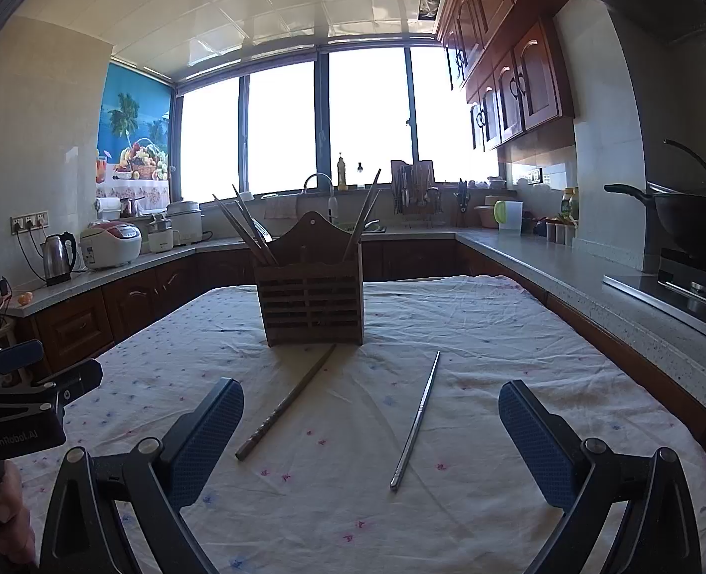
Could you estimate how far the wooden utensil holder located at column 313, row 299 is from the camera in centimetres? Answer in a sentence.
I'd say 41.4 cm.

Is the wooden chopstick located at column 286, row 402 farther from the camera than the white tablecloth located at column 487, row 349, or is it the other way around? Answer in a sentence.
The white tablecloth is farther.

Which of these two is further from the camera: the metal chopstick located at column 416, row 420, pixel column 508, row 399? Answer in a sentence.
The metal chopstick located at column 416, row 420 is farther.

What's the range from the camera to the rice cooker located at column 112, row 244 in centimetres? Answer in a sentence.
The camera is 106.6 cm from the rice cooker located at column 112, row 244.

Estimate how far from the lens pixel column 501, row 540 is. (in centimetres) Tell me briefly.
Roughly 11.9 cm.

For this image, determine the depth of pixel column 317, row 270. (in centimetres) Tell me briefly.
Roughly 40.4 cm.

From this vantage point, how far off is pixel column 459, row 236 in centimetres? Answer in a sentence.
It's 133.0 cm away.

